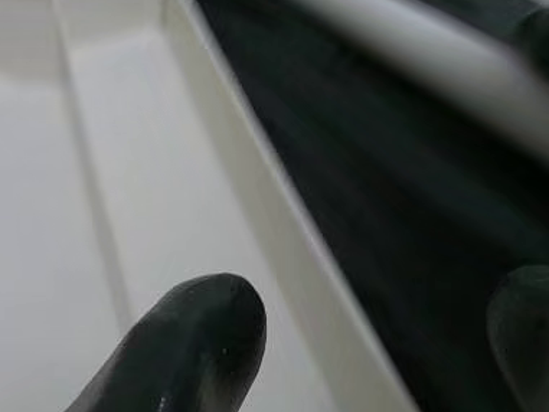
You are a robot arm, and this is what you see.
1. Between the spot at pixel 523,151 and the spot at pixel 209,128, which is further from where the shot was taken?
The spot at pixel 523,151
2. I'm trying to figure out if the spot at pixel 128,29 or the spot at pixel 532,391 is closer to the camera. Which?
The spot at pixel 532,391
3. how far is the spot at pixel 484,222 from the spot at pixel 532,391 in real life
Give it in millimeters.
160 mm
